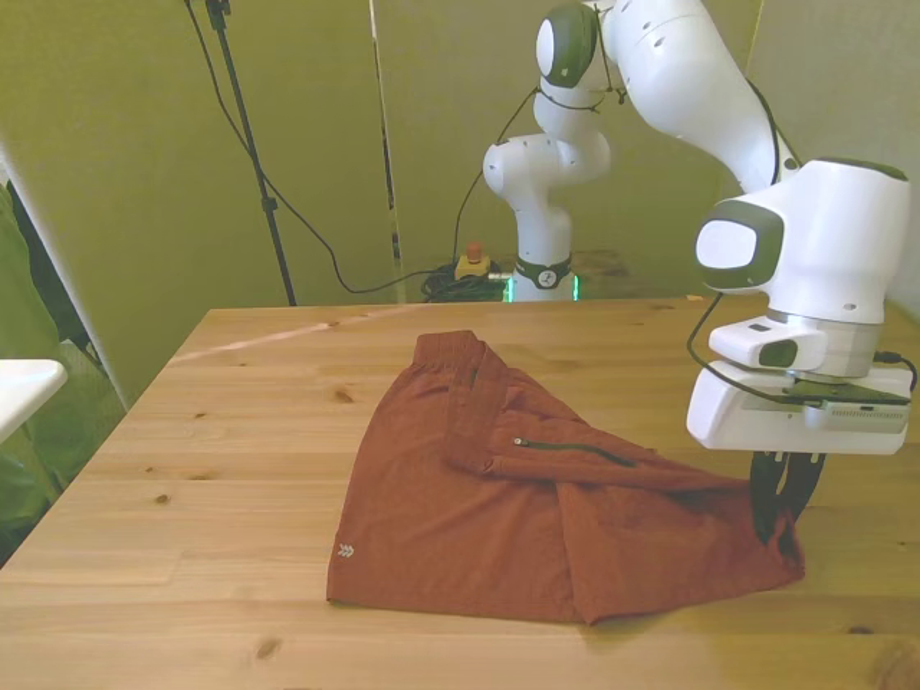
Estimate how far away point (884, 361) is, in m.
0.505
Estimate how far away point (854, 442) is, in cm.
50.6
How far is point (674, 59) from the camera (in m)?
0.592
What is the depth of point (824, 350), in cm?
45.9
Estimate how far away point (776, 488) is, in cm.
51.8
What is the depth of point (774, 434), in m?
0.497
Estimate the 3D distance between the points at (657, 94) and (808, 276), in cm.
27.3
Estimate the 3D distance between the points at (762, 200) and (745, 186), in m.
0.150
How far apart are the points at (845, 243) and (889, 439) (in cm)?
19.6
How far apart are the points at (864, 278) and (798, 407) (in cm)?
12.1
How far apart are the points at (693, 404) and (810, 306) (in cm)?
12.4
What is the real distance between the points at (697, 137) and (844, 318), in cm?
29.1
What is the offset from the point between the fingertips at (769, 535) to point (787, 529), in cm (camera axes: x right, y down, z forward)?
0.9, -1.0, -1.3
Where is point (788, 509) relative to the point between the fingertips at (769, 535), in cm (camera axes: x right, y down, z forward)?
0.9, -3.0, -1.6
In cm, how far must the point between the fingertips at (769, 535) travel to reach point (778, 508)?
3.7
